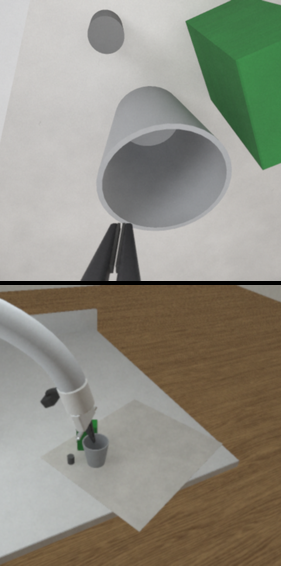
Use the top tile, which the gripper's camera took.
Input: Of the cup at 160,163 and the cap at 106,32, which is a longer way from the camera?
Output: the cup
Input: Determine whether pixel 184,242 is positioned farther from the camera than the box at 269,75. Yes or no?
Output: yes
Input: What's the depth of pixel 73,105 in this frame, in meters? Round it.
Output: ~0.22 m
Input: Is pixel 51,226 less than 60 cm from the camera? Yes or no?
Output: yes
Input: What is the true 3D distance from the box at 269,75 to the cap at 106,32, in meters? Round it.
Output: ~0.09 m
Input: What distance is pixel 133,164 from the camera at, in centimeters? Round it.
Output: ~21 cm
